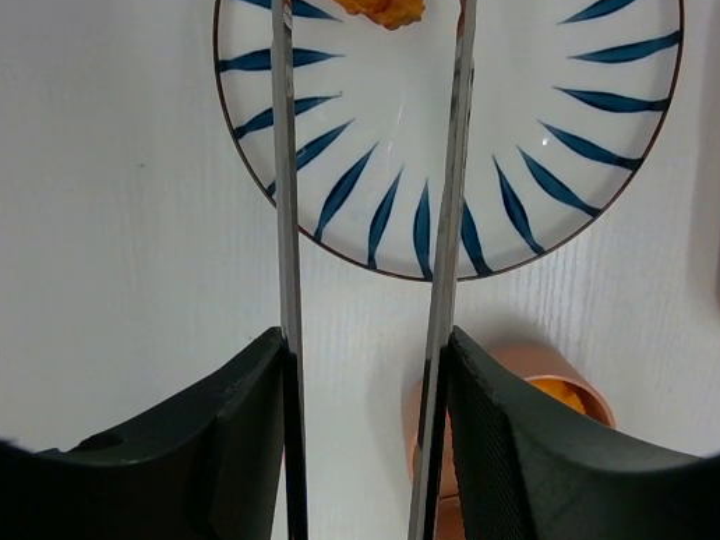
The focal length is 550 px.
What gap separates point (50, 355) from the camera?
0.945 ft

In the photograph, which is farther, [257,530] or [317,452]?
[317,452]

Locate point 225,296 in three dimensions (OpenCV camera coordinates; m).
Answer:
(-0.069, 0.014, 0.281)

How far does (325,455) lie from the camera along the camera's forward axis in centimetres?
31.0

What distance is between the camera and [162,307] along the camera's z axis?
0.282 metres

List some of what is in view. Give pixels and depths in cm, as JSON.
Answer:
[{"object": "striped plate", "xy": [576, 144], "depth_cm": 25.6}]

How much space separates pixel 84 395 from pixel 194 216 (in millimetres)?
120

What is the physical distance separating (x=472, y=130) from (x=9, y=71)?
0.215 meters

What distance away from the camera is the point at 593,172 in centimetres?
25.9

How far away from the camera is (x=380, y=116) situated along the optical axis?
0.251 m

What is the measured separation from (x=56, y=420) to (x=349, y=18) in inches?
10.26

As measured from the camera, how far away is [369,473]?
314mm

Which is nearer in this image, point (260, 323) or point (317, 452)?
point (260, 323)

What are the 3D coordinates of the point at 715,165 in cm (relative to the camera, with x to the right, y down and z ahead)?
(17.6, -5.2, 26.8)

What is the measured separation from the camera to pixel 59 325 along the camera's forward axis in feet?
0.929

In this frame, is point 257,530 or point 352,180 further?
point 352,180

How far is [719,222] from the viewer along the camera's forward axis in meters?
0.277

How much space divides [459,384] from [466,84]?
16.8cm
